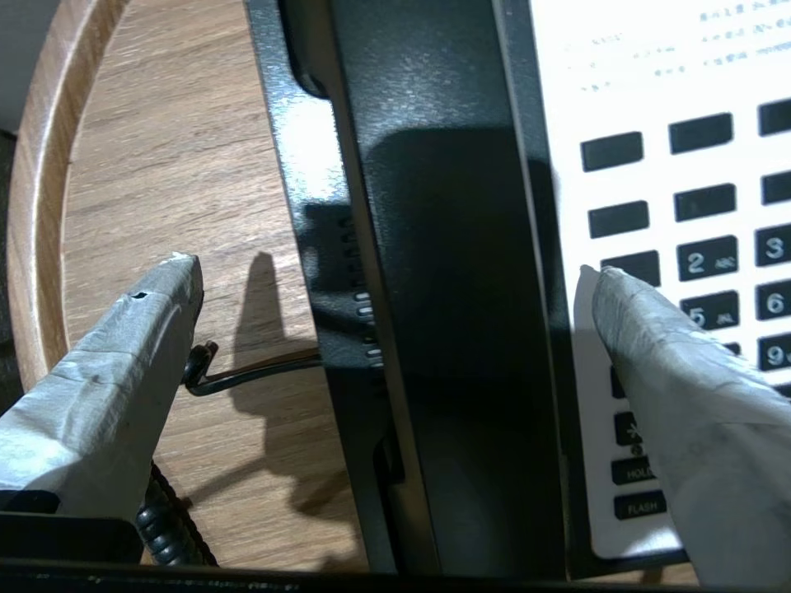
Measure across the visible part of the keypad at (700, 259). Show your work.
Actual size ≈ 1.6 cm
Edge pixels: (678, 264), (736, 252)
Size in the image = √((736 − 678)² + (264 − 252)²) = 59 px
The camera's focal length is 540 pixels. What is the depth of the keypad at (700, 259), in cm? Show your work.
Distance from the camera = focal length × actual size / size in the image = 540 × 1.6 / 59 = 14.6 cm
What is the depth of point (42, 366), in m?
0.189
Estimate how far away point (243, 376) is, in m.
0.191
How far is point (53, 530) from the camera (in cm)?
6.6
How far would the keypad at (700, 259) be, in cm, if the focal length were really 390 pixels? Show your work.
Distance from the camera = focal length × actual size / size in the image = 390 × 1.6 / 59 = 10.6 cm
